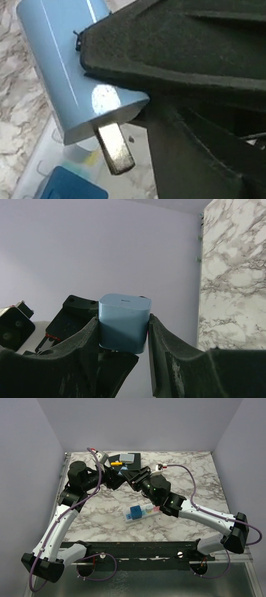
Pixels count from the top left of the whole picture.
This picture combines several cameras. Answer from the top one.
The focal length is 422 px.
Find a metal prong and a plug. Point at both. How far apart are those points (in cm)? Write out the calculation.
Metal prong: at (116, 149), depth ≈ 12.5 cm
Plug: at (68, 58), depth ≈ 12.0 cm
Offset in the image plane ≈ 3.1 cm
Depth offset = 12.5 - 12.0 = 0.5 cm
Straight-line distance = √(offset in the image plane² + depth offset²) = √(3.1² + 0.5²) = 3.1 cm
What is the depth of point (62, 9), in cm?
12.5
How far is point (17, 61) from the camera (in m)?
0.55
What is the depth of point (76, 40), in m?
0.12
